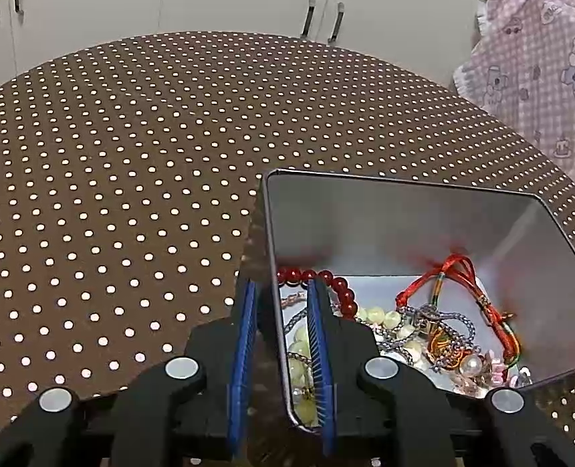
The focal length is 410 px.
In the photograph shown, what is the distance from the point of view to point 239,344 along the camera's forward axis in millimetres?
91

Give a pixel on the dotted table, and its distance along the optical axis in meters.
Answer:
(65, 203), 0.194 meters

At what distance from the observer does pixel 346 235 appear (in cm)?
18.0

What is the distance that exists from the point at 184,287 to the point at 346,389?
0.118 meters

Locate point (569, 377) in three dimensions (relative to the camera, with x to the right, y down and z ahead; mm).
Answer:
(97, 53, 113)

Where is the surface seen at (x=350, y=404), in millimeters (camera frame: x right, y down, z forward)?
(12, 33, 74)

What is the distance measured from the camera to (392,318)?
183mm

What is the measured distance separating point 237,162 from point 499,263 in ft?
0.538

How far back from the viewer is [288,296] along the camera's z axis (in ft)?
0.605

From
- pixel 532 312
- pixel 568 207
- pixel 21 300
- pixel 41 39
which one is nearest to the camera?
pixel 21 300

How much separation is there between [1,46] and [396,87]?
935mm

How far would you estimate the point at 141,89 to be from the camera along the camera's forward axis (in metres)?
0.277

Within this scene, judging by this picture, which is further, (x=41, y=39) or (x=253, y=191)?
(x=41, y=39)

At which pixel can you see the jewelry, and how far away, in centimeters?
[420,333], 18.7 centimeters

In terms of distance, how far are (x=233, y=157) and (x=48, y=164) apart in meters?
0.113

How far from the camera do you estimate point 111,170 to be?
0.714 feet

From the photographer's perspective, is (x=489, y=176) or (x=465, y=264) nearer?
(x=465, y=264)

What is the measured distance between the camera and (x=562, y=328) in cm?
15.7

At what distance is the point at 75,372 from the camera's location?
14.1 cm

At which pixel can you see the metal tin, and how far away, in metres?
(557, 303), 0.163 metres
